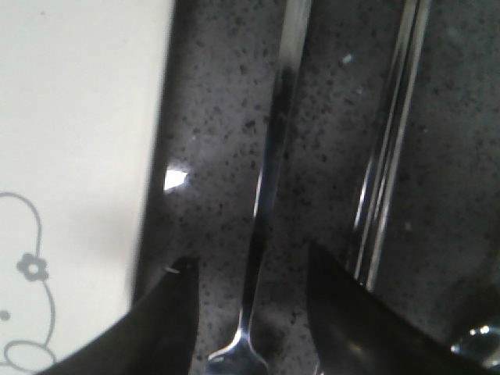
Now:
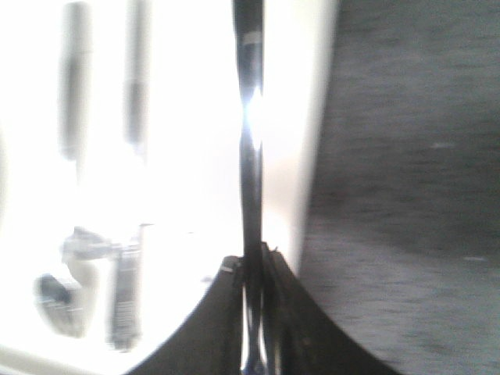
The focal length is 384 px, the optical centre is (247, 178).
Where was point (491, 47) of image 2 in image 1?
out of view
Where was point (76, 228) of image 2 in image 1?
out of view
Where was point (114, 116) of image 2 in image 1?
out of view
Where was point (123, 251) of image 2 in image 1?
out of view
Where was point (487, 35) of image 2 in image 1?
out of view
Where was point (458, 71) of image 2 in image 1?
out of view
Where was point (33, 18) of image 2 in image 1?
out of view
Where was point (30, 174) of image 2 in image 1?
out of view
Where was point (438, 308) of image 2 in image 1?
hidden
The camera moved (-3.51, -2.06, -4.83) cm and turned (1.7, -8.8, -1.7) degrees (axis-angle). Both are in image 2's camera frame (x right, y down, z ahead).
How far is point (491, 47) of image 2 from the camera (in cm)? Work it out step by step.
Match in image 1: out of view, so can't triangulate
Estimated depth ~ 17.0 cm
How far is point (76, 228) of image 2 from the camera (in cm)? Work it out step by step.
Match in image 1: out of view, so can't triangulate
Estimated depth ~ 21.1 cm
